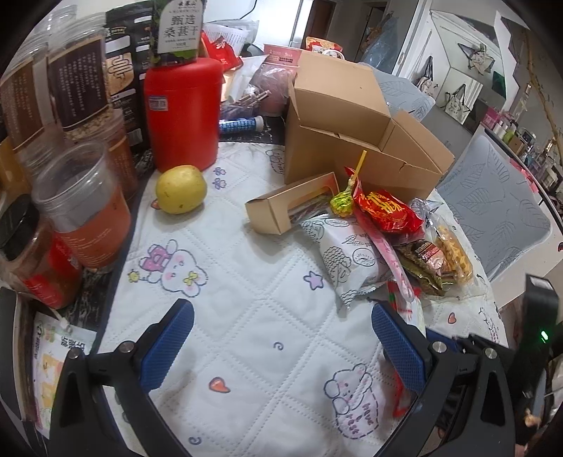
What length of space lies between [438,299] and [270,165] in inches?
11.80

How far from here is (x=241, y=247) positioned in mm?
215

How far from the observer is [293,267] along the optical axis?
21.2 cm

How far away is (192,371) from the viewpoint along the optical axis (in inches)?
5.31

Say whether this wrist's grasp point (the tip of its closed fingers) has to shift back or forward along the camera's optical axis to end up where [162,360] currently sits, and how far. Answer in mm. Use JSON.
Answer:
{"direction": "back", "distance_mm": 62}

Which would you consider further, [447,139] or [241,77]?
[447,139]

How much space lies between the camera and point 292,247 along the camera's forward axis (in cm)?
22.7

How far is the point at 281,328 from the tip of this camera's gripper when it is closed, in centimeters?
6.0

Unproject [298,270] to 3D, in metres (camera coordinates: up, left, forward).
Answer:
(-0.033, -0.018, 0.210)

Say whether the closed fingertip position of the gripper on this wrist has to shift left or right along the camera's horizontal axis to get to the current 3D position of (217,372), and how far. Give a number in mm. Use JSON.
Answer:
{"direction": "left", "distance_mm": 49}

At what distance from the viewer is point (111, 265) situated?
16.1 cm

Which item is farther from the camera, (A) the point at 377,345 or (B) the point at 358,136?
(B) the point at 358,136

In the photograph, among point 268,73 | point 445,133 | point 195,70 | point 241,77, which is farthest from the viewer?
point 445,133

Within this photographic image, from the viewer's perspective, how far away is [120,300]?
0.485ft

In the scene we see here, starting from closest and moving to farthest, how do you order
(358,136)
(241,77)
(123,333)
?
(123,333) → (241,77) → (358,136)

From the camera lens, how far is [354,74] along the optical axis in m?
0.424

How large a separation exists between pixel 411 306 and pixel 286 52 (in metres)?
0.473

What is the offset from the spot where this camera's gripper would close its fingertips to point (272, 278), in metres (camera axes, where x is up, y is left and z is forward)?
(-0.003, 0.007, 0.070)

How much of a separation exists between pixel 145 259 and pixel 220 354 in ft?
0.387

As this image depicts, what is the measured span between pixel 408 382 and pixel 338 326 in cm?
12.4

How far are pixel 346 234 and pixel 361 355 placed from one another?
11.7 centimetres

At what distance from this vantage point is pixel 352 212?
0.221 metres

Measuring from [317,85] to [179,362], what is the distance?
1.699ft

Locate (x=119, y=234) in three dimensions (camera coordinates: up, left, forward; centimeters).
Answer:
(0.3, 14.9, 16.0)

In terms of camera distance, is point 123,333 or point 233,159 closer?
point 123,333

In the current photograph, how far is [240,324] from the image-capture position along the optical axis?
169 mm

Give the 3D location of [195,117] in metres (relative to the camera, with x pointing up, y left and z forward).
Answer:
(0.141, 0.099, 0.211)
